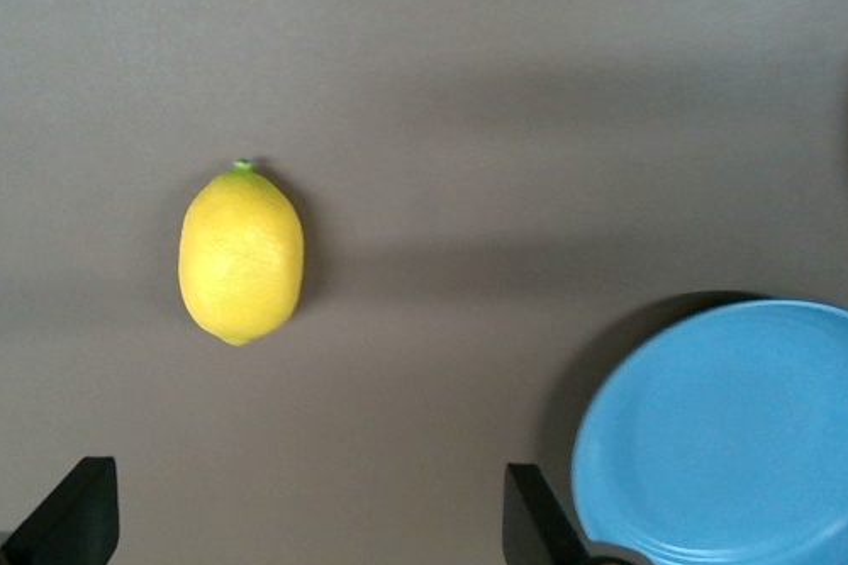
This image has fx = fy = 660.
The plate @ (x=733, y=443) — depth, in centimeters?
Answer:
38.5 centimeters, roughly.
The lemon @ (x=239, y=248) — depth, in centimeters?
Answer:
31.3 centimeters, roughly.
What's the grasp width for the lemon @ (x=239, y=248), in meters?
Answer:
Around 0.073 meters across.
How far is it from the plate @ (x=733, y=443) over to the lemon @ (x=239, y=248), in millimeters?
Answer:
About 310 millimeters apart.
